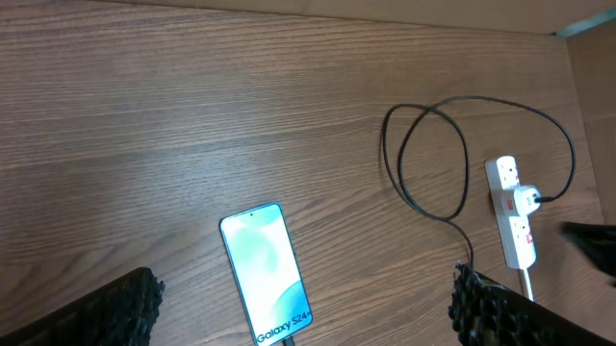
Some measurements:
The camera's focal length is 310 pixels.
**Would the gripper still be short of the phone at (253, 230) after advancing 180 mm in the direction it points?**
Yes

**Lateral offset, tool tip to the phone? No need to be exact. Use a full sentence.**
The TCP must translate sideways to align with the phone, by 64 mm left.

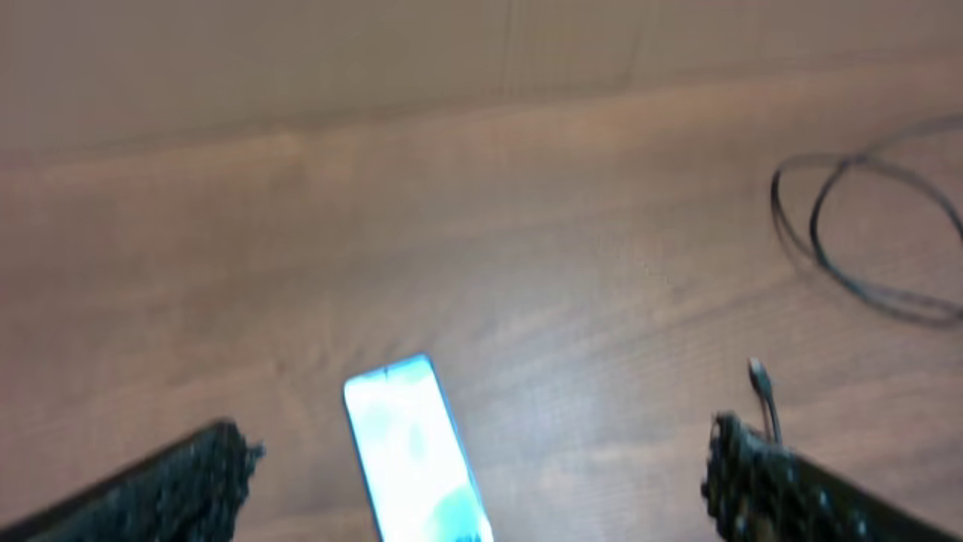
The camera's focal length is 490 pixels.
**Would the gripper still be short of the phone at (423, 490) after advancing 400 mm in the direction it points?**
No

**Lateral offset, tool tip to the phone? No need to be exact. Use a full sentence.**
The TCP must translate sideways to align with the phone, by 43 mm left.

